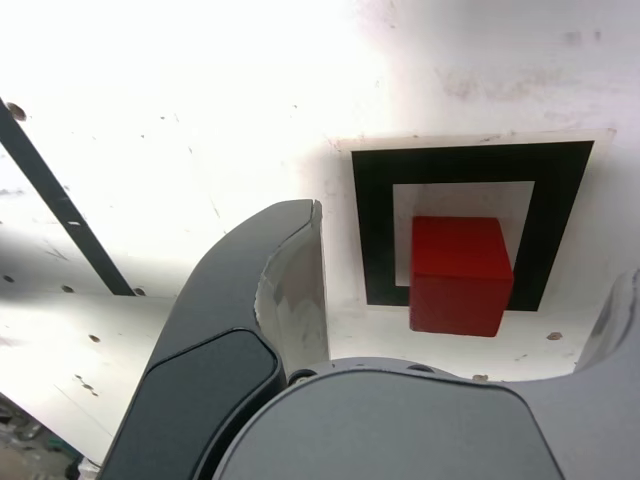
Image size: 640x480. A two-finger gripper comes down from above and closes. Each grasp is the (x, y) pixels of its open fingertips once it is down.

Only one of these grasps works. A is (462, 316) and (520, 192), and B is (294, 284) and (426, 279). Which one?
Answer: A

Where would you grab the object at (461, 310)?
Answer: [[387, 258], [520, 264]]

